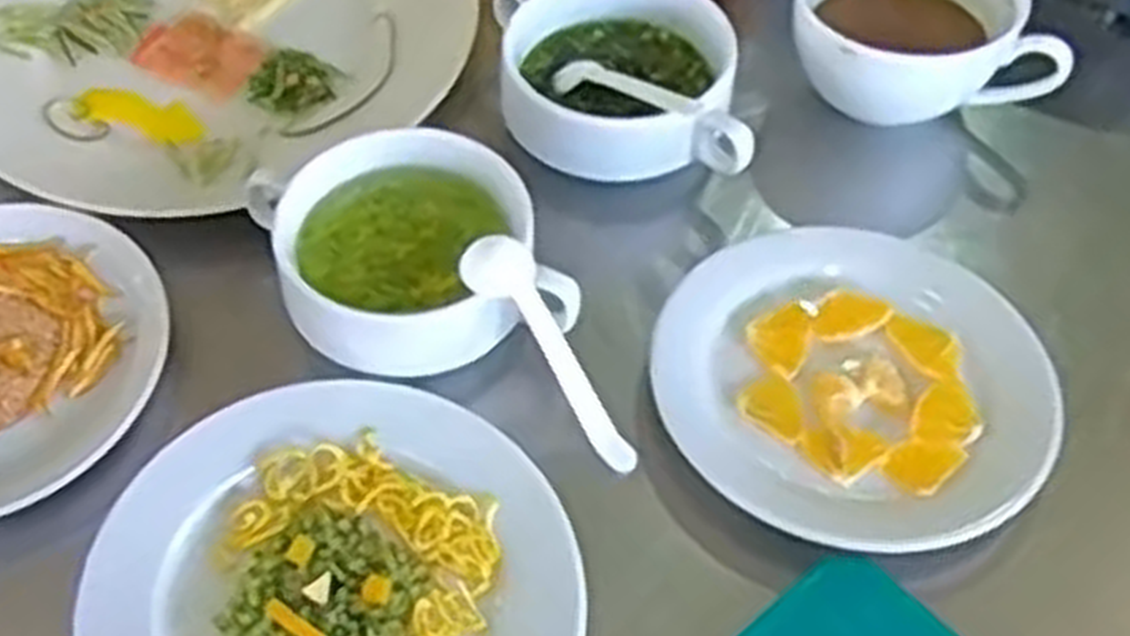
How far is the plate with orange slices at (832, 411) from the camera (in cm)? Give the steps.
Opposite edges: (652, 391), (1063, 391)
True size ≈ 15.8 cm
Size in the image = 1063 − 652 = 411 px
Focal length ≈ 1250 px
Depth = focal length × true size / size in the image = 1250 × 15.8 / 411 = 48.1 cm
